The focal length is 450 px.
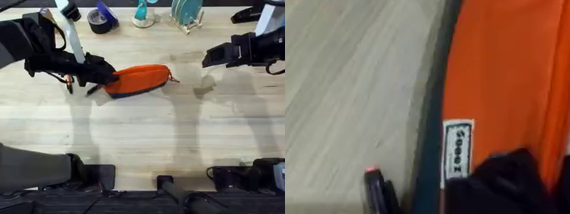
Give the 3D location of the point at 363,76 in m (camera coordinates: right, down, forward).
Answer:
(-0.040, -0.019, 0.285)

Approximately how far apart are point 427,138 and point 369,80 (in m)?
0.053

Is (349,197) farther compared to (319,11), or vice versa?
(319,11)

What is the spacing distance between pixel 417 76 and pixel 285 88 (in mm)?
83

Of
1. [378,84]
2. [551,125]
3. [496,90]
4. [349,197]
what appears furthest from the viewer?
[378,84]

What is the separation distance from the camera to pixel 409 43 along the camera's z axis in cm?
30.0

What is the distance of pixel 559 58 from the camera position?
0.197m

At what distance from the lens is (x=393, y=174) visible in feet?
0.886

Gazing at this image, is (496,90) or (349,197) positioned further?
(349,197)

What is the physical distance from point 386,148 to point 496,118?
90mm

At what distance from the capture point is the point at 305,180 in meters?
0.257

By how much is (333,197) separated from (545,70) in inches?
5.54

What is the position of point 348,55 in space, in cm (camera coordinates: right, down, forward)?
(-5.1, -3.3, 28.7)

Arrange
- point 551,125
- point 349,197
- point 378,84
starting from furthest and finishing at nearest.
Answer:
point 378,84, point 349,197, point 551,125

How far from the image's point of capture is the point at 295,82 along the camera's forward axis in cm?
27.4

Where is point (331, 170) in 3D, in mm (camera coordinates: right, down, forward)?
(-57, 38, 262)

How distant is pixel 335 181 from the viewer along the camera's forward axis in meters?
0.261

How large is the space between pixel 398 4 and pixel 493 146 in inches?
5.69

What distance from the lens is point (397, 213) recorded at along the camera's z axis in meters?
0.260

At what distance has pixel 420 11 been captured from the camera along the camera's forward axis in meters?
0.309

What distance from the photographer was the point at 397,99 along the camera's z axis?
286 mm

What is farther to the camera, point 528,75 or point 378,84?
point 378,84

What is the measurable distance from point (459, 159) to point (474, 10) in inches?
3.09
